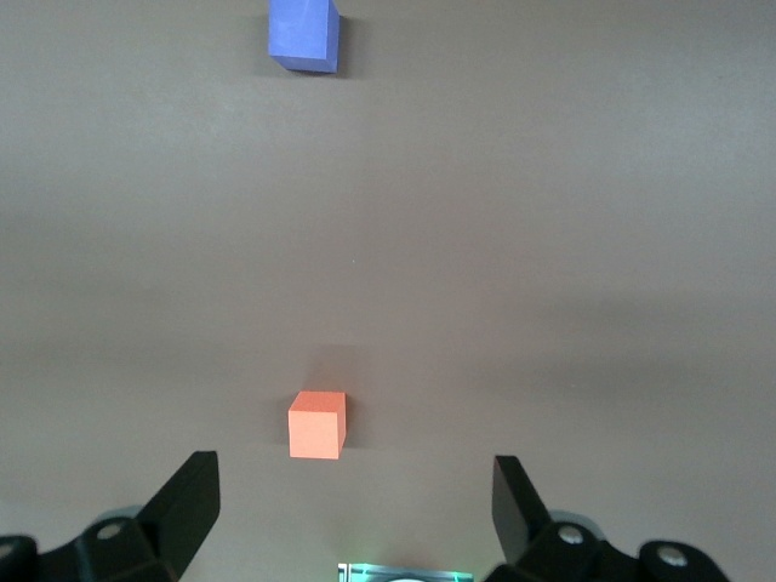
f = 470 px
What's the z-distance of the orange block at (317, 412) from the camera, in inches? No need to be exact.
About 22 in.
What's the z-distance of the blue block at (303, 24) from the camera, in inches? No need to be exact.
About 18 in.
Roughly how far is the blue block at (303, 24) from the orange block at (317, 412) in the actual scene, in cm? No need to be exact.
About 43 cm.
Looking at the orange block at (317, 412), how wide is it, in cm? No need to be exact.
About 7 cm.
